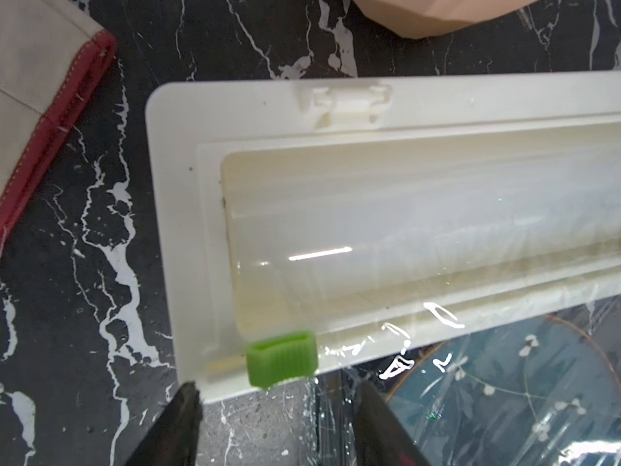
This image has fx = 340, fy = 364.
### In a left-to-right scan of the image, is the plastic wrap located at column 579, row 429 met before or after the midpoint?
after

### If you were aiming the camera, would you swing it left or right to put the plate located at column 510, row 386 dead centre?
right

